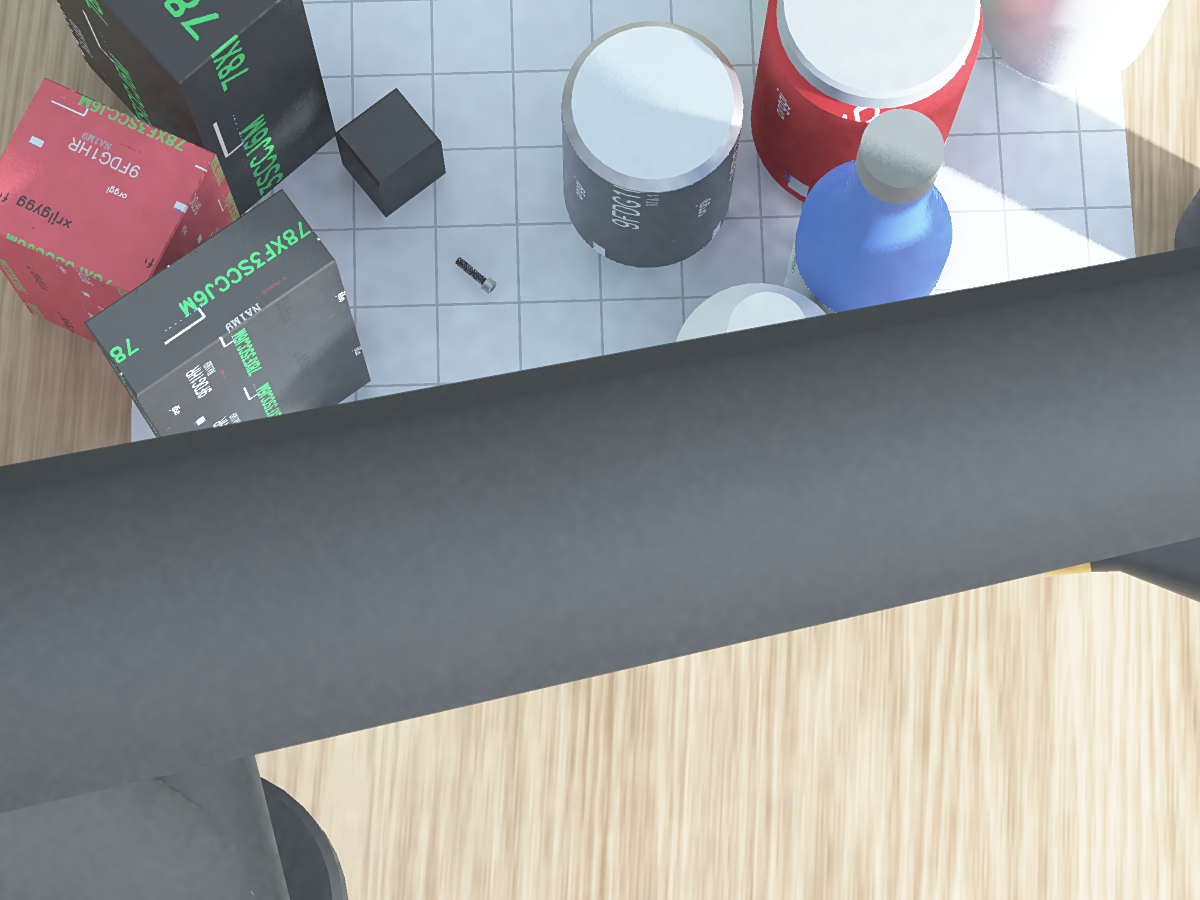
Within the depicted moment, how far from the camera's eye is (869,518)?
58.9 centimetres

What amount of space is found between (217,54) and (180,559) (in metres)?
0.554

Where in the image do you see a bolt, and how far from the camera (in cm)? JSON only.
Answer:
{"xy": [477, 276], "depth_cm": 120.4}

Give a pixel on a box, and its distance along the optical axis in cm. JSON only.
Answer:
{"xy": [236, 328], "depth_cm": 102.3}

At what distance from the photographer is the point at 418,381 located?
119.7 centimetres

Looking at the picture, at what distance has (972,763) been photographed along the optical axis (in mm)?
1159

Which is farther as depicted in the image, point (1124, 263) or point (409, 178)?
point (409, 178)

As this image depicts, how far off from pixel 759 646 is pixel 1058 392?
572 millimetres

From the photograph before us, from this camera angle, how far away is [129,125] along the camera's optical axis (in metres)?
1.087

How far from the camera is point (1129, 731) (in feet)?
3.814

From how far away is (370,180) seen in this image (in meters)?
1.182

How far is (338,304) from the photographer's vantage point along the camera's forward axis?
1076 millimetres

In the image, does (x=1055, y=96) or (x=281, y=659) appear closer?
(x=281, y=659)

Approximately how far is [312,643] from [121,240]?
22.09 inches

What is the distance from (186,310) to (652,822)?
0.991 feet

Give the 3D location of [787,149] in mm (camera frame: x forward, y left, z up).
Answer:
(1169, -80, 128)

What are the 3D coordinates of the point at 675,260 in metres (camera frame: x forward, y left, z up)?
(1.202, -0.033, 0.083)

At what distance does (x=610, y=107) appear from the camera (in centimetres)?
111.1

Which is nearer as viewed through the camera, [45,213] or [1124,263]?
[1124,263]
